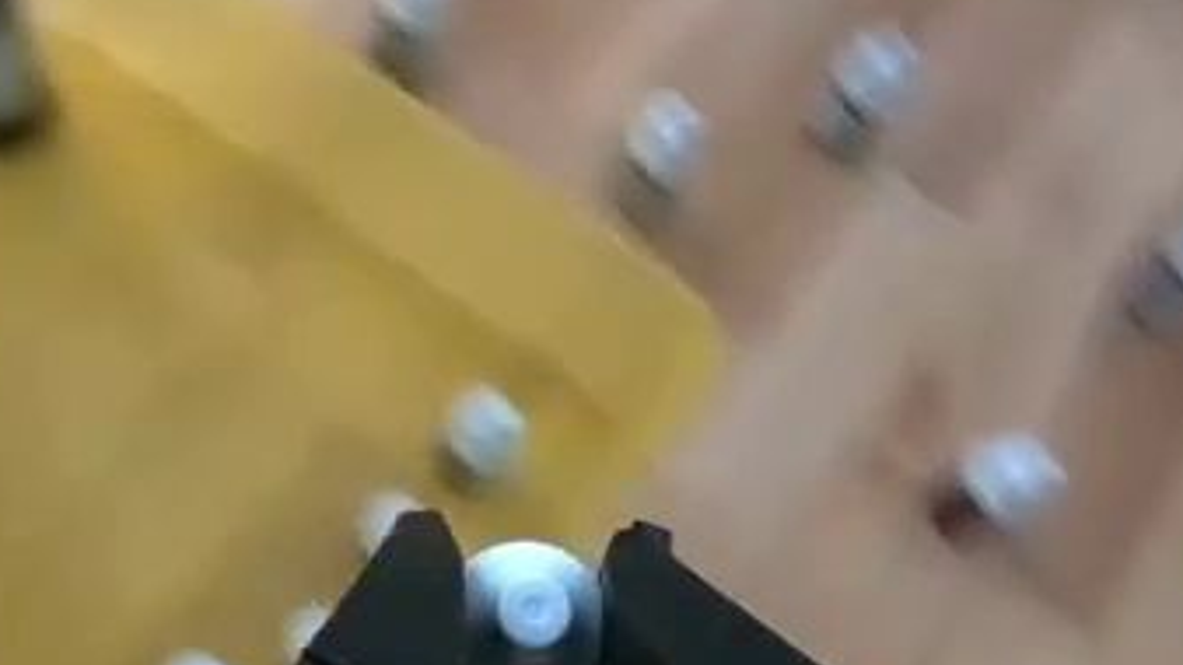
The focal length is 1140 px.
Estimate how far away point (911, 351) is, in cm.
36.9
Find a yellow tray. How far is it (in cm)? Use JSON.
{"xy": [166, 316], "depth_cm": 34.0}
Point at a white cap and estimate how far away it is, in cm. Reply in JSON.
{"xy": [1006, 470], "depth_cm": 31.6}
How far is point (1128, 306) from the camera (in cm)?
38.5
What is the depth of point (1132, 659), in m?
0.343
